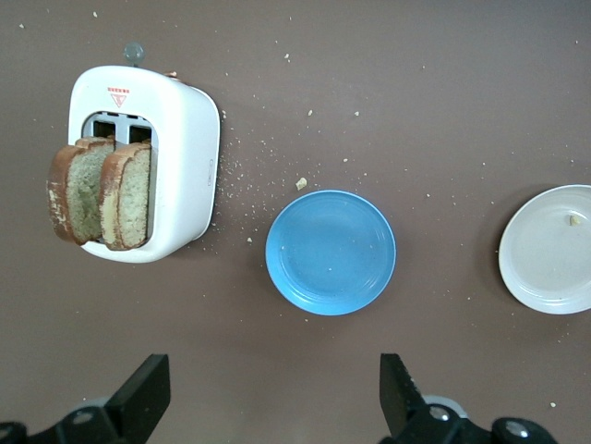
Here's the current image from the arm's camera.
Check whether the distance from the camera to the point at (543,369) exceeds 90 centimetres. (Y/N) N
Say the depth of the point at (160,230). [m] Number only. 0.412
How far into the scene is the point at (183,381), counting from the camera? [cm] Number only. 63.7
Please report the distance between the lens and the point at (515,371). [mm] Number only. 592
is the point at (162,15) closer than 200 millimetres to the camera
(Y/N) N
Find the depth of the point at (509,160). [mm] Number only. 525
